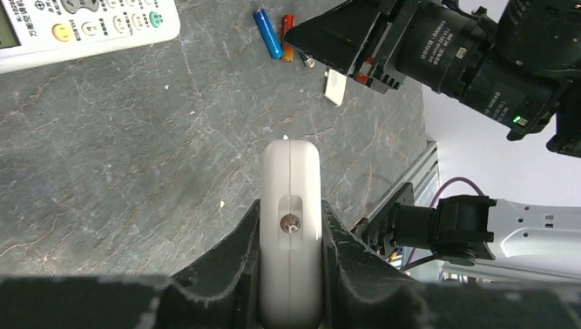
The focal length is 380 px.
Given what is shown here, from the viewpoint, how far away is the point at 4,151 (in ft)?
0.574

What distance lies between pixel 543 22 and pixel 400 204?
0.412 meters

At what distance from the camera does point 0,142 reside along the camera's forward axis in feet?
0.569

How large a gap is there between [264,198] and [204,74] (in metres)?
0.194

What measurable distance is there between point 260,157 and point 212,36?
0.107m

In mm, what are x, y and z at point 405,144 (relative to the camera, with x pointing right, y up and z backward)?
(200, 34, -646)

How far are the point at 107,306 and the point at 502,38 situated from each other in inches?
9.94

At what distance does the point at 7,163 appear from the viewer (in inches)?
6.93

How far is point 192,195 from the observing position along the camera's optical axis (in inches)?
10.48

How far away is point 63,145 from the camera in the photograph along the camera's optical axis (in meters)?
0.196

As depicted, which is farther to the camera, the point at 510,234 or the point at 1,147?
the point at 510,234

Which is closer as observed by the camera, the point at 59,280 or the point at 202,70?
the point at 59,280

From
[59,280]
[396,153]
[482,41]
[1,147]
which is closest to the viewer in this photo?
[59,280]

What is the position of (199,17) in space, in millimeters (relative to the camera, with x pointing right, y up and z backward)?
(-65, 105, -266)

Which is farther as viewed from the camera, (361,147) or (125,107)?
(361,147)

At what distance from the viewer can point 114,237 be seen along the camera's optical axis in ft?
0.723

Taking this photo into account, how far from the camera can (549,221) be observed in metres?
0.428

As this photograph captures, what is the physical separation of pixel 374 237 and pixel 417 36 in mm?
321

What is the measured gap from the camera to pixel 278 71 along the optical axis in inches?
13.54

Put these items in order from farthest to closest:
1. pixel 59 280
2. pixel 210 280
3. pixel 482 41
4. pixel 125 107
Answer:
pixel 482 41 → pixel 125 107 → pixel 210 280 → pixel 59 280

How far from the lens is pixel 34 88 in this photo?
7.25 inches

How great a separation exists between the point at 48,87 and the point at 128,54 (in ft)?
0.167

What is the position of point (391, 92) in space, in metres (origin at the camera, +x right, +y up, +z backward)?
(0.160, 0.113, -0.587)
